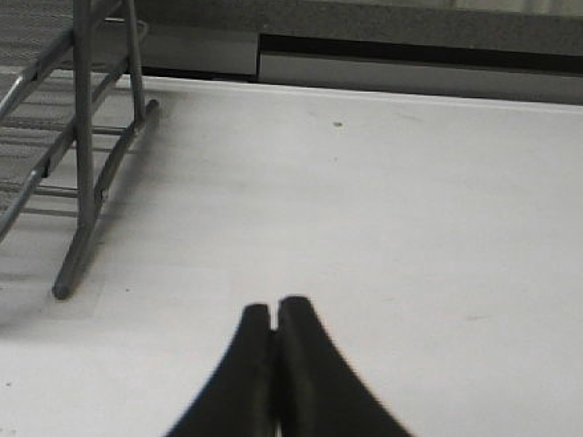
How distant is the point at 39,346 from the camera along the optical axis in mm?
349

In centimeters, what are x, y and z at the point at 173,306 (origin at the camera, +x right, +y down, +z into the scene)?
(-6.9, 5.1, 38.3)

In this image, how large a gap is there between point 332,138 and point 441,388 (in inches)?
11.26

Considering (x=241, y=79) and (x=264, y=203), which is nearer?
(x=264, y=203)

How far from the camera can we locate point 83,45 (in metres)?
0.380

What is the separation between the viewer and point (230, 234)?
17.63 inches

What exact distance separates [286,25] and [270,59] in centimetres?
4.3

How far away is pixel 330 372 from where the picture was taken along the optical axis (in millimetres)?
88

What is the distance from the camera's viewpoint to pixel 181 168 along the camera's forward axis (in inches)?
20.48

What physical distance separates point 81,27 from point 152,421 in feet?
0.735

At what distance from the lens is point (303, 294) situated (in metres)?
0.402

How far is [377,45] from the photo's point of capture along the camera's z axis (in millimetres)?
667

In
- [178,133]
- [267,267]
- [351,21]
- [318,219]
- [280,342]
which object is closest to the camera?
[280,342]

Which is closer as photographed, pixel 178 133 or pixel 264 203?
pixel 264 203

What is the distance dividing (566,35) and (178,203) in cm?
41.9

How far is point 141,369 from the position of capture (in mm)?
342

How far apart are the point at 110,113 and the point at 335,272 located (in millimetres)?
274

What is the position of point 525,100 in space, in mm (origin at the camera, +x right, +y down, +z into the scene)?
(243, -124, 686)

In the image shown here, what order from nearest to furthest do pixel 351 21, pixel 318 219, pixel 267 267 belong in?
1. pixel 267 267
2. pixel 318 219
3. pixel 351 21

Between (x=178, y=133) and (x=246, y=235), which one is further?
(x=178, y=133)

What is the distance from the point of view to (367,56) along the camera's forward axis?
67.8 centimetres

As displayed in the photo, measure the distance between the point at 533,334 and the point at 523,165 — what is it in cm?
22.1

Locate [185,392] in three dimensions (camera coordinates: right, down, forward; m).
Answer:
(-0.053, 0.086, 0.332)
